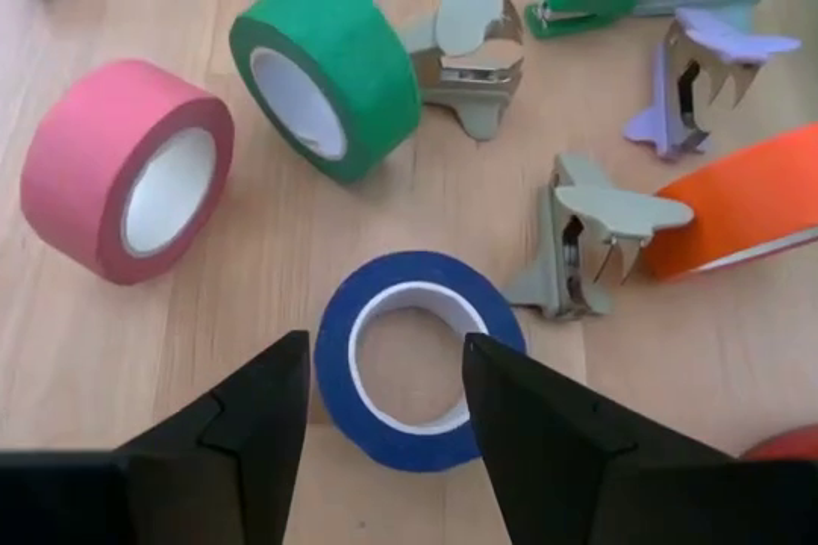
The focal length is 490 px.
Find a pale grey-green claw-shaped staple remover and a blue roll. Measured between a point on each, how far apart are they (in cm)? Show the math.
Pale grey-green claw-shaped staple remover: pixel (588, 211), depth ≈ 13.3 cm
Blue roll: pixel (427, 280), depth ≈ 14.7 cm
Offset across the image ≈ 4.6 cm
Depth offset = 14.7 − 13.3 = 1.4 cm
Straight-line distance = √(offset across the image² + depth offset²) = √(4.6² + 1.4²) = 4.8 cm
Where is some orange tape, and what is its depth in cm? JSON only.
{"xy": [758, 196], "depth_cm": 12.6}
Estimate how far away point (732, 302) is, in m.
0.170
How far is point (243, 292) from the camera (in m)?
0.169
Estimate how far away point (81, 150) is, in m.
0.118
